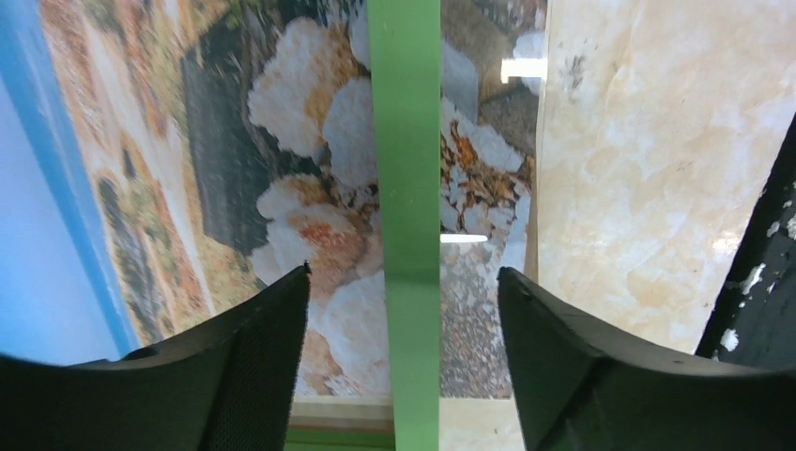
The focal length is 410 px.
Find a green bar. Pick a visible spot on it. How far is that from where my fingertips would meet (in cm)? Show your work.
Where the fingertips would meet: at (404, 278), depth ~ 14.9 cm
Green bar: at (402, 21), depth ~ 10.9 cm
Forward = object depth - fingertip depth = 10.9 - 14.9 = -4.0 cm
Right of the fingertips ~ -0.1 cm
Down from the fingertips ~ -7.4 cm
Distance = sqrt(forward**2 + right**2 + down**2) = sqrt((-4.0)**2 + (-0.1)**2 + (-7.4)**2) = 8.4 cm
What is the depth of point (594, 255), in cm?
17.0
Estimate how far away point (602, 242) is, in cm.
16.7
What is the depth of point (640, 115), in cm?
14.5
